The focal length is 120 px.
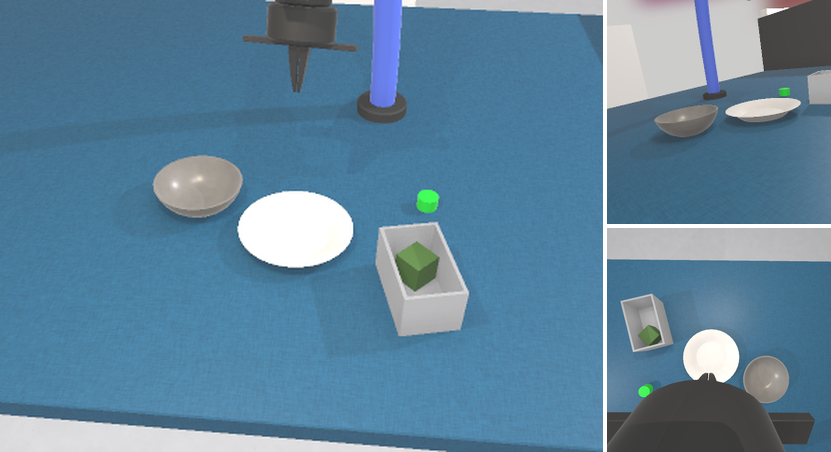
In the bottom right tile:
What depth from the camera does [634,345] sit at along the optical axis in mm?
301

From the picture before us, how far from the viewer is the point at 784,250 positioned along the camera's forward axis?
124.6 centimetres

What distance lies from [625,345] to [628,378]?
9.8 cm

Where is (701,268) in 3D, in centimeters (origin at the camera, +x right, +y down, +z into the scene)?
(-5.4, -22.9, 38.2)

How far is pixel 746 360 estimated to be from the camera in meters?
0.378

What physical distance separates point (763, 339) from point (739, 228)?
1.428m

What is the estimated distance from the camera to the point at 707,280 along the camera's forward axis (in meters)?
0.381

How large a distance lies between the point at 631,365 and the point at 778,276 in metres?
0.542

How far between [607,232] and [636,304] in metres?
1.513

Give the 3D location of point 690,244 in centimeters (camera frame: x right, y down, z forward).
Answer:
(-28.2, -95.4, 119.5)

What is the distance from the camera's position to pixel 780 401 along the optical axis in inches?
14.92

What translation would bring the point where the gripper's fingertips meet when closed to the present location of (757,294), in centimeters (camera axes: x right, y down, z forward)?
(13.5, -18.6, 25.8)

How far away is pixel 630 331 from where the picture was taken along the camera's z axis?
30.1 cm

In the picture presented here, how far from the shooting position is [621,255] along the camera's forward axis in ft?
3.786

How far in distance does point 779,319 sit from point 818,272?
213mm

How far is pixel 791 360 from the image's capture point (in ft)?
1.266

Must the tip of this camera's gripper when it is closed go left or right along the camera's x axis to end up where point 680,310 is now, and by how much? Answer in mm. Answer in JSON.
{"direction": "left", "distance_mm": 109}

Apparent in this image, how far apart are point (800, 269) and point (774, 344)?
267 millimetres

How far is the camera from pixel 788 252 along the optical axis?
124.7 centimetres

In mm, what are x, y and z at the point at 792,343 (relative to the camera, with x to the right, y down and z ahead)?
(240, 12, 388)

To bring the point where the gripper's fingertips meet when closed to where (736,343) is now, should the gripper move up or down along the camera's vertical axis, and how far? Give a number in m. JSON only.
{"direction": "up", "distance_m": 0.029}

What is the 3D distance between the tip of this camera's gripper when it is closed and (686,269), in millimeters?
373
